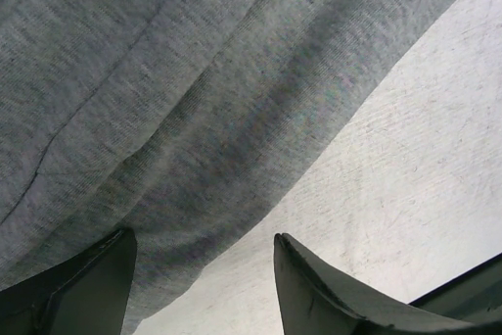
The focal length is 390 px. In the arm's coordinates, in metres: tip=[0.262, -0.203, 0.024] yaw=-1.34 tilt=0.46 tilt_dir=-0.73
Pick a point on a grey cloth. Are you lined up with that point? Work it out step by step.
Grey cloth: at (90, 96)
Going straight down, the gripper lands at: (196, 229)
Offset right in the image ~ -0.031 m
Offset up in the image ~ 0.060 m
Image right, in the arm's axes = (cos(yaw), sin(yaw)) = (cos(-1.34), sin(-1.34)) = (0.229, -0.973)
Image up, in the arm's axes = (-sin(yaw), cos(yaw)) = (0.973, 0.229)
Move = offset right * image right + offset up * image up = -0.031 * (0.229, -0.973) + 0.060 * (0.973, 0.229) = (0.051, 0.044) m
New position = tip + move = (0.262, -0.203) + (0.051, 0.044) = (0.313, -0.159) m
Length of the move = sqrt(0.051**2 + 0.044**2) = 0.067 m
Lined up (within 0.02 m)? 0.067 >= 0.02, so no
